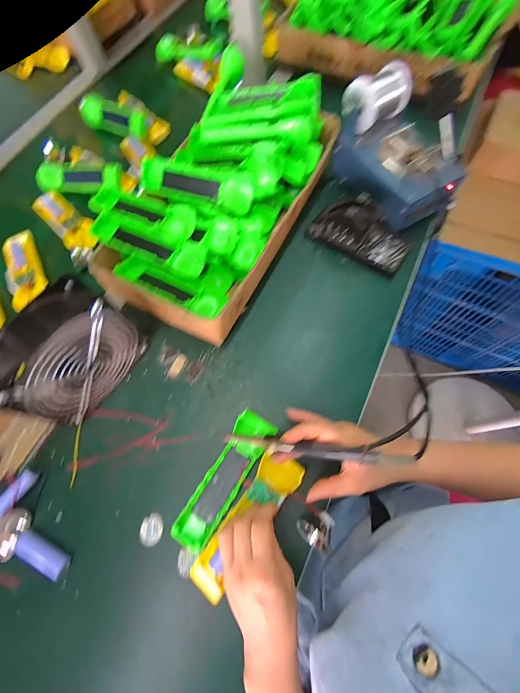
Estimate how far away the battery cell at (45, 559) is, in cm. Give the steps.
Edge pixels: (17, 537), (66, 570)
Physical size ≈ 6.8 cm
Apparent size = √((66 - 17)² + (570 - 537)²) = 59 px
Focal length ≈ 290 px
Depth = focal length · physical size / apparent size = 290 · 6.8 / 59 = 33.4 cm
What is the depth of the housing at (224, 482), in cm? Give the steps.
Edge pixels: (262, 417), (182, 546)
Physical size ≈ 18.9 cm
Apparent size = √((262 - 182)² + (546 - 417)²) = 152 px
Depth = focal length · physical size / apparent size = 290 · 18.9 / 152 = 36.1 cm
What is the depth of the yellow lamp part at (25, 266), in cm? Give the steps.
Edge pixels: (9, 237), (31, 302)
Physical size ≈ 11.7 cm
Apparent size = √((31 - 9)² + (302 - 237)²) = 69 px
Depth = focal length · physical size / apparent size = 290 · 11.7 / 69 = 49.2 cm
